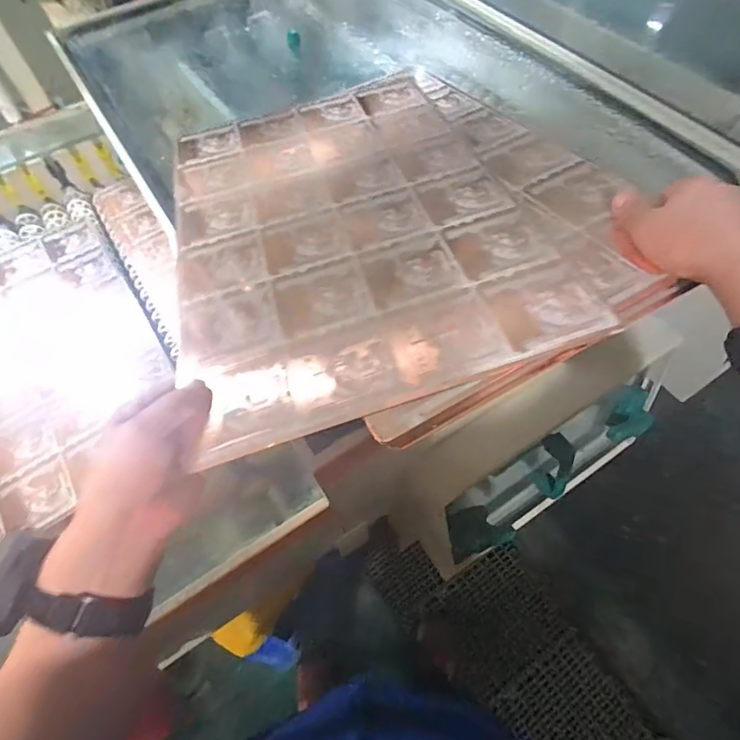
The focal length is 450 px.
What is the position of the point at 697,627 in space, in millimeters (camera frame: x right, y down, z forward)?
(808, 636, 1101)

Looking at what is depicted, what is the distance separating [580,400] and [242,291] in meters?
0.430

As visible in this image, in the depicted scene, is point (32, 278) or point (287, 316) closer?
point (287, 316)

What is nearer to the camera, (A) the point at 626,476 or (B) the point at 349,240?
(B) the point at 349,240

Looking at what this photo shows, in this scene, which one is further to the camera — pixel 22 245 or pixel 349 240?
pixel 22 245

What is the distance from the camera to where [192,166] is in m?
0.547

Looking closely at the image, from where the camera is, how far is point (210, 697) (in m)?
1.171

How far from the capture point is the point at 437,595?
124.2 centimetres

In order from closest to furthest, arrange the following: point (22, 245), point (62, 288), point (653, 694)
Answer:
1. point (62, 288)
2. point (22, 245)
3. point (653, 694)

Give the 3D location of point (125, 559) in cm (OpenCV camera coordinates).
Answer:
(-17.0, 13.1, 30.9)

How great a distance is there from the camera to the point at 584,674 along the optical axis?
116.5cm

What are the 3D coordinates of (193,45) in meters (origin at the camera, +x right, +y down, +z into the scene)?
(-0.316, -0.580, 0.797)

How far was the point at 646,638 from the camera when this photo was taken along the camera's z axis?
3.915ft

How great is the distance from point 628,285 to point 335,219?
280 millimetres

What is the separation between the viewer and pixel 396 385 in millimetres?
340

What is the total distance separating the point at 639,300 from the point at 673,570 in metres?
1.192

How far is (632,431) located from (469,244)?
43.8 cm

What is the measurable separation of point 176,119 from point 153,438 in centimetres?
78.7

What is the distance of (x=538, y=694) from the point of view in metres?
1.152

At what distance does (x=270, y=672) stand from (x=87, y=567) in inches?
46.37

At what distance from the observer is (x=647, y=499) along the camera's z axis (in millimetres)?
1318

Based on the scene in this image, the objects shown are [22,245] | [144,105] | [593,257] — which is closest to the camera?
[593,257]

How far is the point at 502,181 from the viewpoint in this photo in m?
0.462
